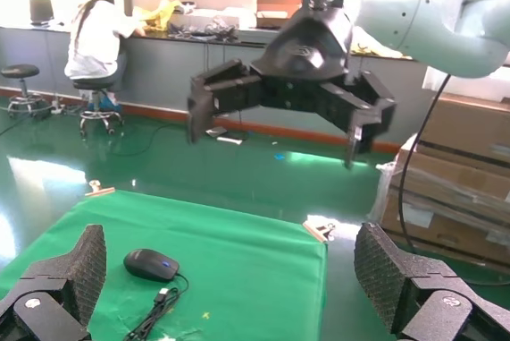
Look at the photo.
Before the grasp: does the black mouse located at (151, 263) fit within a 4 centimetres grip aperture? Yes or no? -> No.
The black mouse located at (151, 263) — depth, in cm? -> 74.6 centimetres.
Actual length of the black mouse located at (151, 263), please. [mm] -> 108 millimetres.
